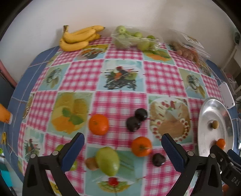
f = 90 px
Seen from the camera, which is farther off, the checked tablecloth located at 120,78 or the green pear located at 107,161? the checked tablecloth
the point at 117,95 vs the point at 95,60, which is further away the point at 95,60
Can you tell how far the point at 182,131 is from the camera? about 17.3 cm
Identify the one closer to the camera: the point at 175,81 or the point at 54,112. the point at 54,112
